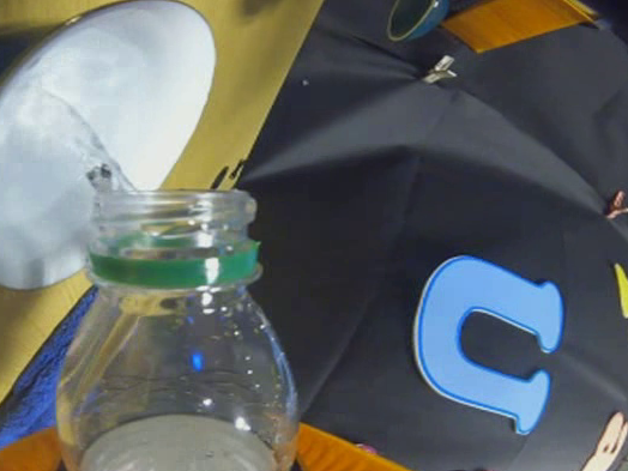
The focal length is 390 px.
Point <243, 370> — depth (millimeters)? 83 millimetres.
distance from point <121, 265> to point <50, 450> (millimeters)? 76 millimetres.
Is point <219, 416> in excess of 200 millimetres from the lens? Nope.
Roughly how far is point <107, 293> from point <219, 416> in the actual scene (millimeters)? 41 millimetres.
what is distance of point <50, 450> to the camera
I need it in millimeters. 81 millimetres.
